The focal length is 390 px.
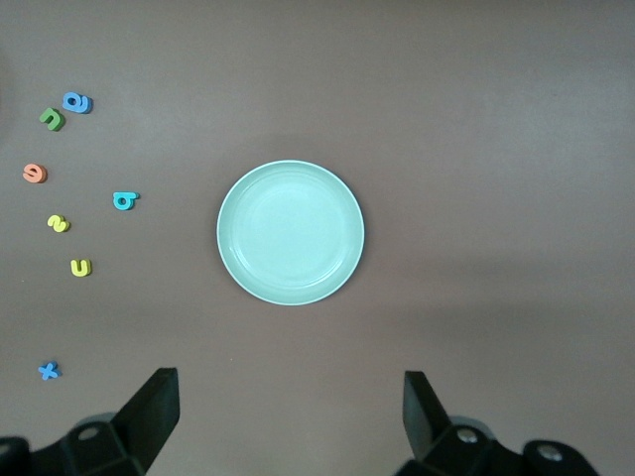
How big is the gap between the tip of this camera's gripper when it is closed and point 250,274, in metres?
0.389

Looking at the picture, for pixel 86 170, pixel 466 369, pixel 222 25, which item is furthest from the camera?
pixel 466 369

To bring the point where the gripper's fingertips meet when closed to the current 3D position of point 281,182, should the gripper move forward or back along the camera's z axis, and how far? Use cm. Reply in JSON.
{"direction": "forward", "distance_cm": 35.9}

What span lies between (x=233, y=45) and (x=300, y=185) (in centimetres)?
20.4

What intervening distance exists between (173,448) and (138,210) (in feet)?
1.249

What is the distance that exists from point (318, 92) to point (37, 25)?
38.2 cm

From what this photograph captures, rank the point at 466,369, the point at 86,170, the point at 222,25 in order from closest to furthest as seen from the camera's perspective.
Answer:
the point at 222,25 → the point at 86,170 → the point at 466,369

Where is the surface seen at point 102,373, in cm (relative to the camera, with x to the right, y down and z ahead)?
(-33.5, 20.6, 58.6)

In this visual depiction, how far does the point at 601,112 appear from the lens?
0.509m

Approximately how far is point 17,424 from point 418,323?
2.123 feet

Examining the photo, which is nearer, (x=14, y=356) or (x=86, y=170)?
(x=86, y=170)

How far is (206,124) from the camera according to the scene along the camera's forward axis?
0.520 meters

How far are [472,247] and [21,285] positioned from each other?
662 mm

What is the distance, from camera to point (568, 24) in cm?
49.2

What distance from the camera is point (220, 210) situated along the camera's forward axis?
0.512 m

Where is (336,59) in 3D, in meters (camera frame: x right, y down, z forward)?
(0.022, -0.238, 0.504)

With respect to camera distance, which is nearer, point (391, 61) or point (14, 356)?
point (391, 61)

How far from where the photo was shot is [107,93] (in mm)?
516

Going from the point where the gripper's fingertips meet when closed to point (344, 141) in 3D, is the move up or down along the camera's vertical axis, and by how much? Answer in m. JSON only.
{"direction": "up", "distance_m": 0.193}

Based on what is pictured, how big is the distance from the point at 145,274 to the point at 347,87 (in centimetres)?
38.9

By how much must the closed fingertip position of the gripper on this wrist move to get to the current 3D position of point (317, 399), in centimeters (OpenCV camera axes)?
(0.6, 18.5, 42.2)

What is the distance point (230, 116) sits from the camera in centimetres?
51.8

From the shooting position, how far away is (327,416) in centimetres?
59.0

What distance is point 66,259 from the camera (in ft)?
1.824

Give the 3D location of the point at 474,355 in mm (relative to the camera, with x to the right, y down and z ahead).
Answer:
(230, 173, 569)

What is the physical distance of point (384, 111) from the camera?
1.686 ft

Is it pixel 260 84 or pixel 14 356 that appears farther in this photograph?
pixel 14 356
